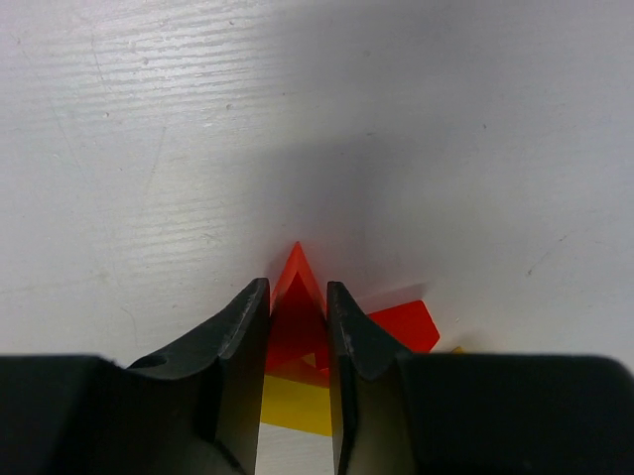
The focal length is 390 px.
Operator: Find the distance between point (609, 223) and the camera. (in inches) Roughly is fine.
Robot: Point (609, 223) appears at a camera distance of 6 inches.
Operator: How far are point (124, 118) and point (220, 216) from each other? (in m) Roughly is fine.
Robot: Measured point to point, point (124, 118) and point (220, 216) are 0.05 meters apart.
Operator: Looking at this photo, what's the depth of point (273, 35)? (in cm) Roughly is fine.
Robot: The range from the camera to point (273, 35) is 12 centimeters.
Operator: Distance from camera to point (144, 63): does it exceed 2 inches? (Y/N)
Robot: Y
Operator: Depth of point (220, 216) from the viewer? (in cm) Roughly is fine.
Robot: Looking through the camera, point (220, 216) is about 14 centimeters away.
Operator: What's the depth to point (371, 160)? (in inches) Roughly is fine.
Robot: The camera is separated from point (371, 160) by 5 inches.
